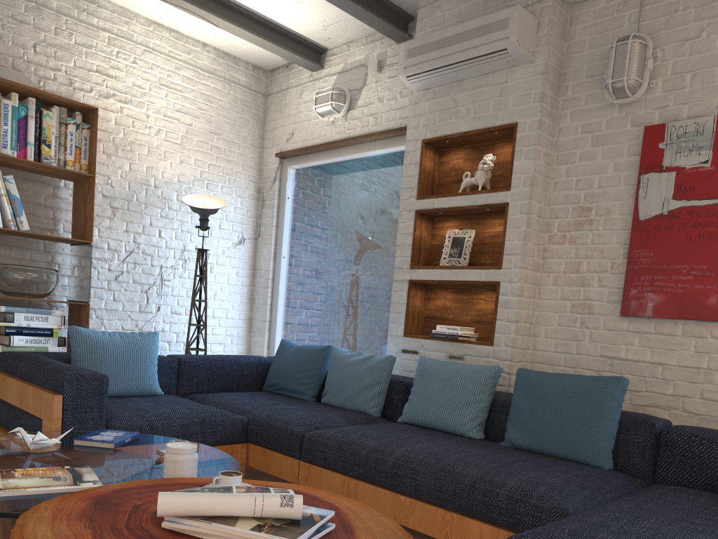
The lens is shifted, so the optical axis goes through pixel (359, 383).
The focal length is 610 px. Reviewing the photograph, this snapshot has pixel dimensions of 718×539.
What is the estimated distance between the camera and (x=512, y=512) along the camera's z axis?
88.3 inches

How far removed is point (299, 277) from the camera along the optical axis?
5150 mm

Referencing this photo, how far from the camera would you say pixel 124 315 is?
4.65 metres

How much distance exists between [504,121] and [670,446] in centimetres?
202

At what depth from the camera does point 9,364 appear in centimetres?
315

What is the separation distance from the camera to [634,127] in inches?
123

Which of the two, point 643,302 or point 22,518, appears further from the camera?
point 643,302

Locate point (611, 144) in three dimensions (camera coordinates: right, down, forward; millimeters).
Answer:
(1328, -1256, 3220)

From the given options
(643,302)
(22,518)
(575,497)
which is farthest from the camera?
(643,302)

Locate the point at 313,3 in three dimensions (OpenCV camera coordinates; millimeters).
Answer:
(-307, -2532, 4080)

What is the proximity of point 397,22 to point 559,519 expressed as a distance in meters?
3.53

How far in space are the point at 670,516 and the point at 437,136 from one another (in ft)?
8.93

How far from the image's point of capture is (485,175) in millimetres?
3620

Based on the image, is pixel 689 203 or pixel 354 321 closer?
pixel 689 203

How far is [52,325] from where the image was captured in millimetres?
3953

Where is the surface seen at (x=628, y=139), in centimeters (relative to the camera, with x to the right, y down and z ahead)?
(139, -126, 316)

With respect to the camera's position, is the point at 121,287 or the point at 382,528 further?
the point at 121,287

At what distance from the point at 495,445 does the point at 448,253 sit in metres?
1.42

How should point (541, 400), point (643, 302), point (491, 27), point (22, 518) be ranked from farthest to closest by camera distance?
point (491, 27) > point (643, 302) > point (541, 400) > point (22, 518)

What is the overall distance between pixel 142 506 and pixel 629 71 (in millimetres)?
2994

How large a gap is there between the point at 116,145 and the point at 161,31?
949 mm

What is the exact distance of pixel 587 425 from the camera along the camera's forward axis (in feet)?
8.85

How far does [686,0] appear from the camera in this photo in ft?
9.71
